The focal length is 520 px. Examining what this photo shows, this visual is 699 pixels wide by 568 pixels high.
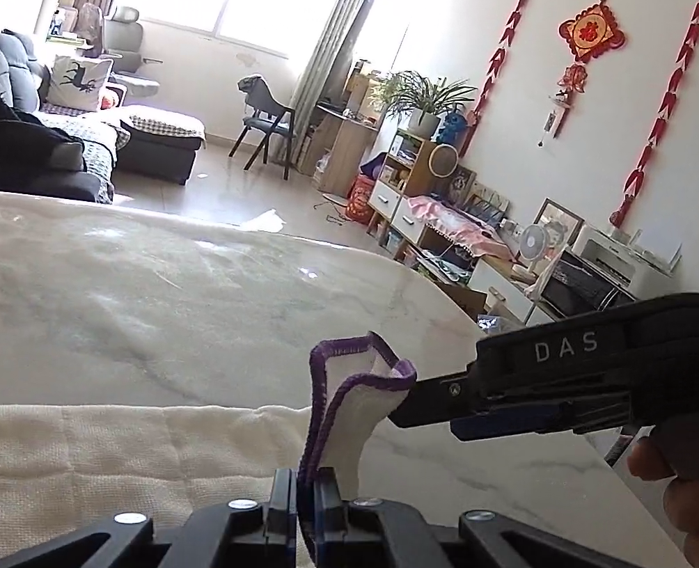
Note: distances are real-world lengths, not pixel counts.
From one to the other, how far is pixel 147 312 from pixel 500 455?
0.251 m

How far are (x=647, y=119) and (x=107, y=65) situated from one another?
9.972 feet

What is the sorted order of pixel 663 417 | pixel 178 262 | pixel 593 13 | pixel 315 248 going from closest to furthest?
pixel 663 417
pixel 178 262
pixel 315 248
pixel 593 13

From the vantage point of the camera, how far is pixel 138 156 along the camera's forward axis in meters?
2.960

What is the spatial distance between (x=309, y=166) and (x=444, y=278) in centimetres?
241.6

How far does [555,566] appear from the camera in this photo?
0.239 feet

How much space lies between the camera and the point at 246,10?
424.6 cm

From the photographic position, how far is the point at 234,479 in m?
0.210

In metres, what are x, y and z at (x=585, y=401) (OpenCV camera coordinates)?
(0.084, 0.038, 0.165)

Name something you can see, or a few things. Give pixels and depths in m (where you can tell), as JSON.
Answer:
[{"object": "curl", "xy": [354, 392]}, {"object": "cream towel", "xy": [55, 469], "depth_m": 0.171}, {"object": "marble table", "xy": [76, 295], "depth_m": 0.302}]

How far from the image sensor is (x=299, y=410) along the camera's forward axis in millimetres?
280

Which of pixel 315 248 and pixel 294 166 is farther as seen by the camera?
pixel 294 166

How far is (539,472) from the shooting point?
0.318 meters

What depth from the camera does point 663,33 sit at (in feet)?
6.701

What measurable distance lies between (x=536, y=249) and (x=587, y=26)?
1.406 meters

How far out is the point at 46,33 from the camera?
3.004m

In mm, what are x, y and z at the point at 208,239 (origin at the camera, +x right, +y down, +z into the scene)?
(-130, -44, 470)

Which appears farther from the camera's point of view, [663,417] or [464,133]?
[464,133]
